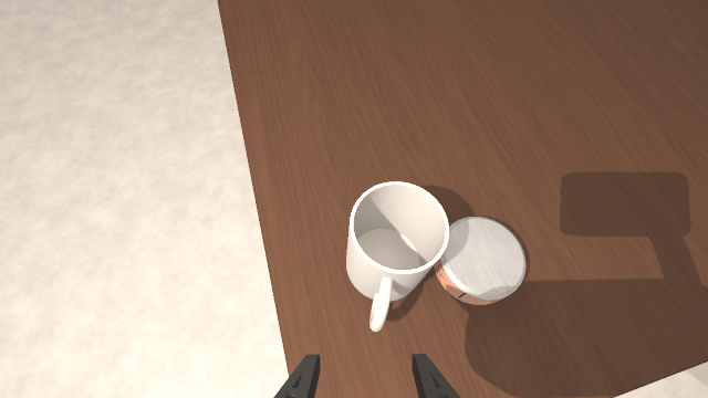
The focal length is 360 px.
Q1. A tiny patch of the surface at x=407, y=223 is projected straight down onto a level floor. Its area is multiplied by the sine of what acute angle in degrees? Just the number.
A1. 0

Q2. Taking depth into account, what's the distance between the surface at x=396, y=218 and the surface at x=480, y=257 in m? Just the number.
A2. 0.089

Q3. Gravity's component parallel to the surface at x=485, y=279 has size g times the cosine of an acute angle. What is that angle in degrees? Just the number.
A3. 90

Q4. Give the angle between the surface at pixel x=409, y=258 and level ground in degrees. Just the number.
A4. 0

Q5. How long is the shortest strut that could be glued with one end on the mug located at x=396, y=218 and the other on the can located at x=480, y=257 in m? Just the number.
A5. 0.011

